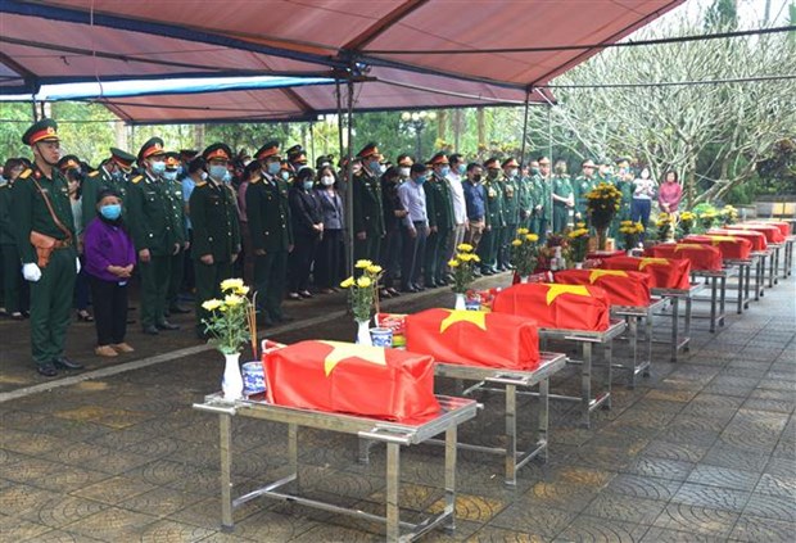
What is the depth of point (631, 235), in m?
8.180
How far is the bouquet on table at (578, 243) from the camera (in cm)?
664.5
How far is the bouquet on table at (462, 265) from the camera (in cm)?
495.7
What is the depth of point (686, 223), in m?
10.930
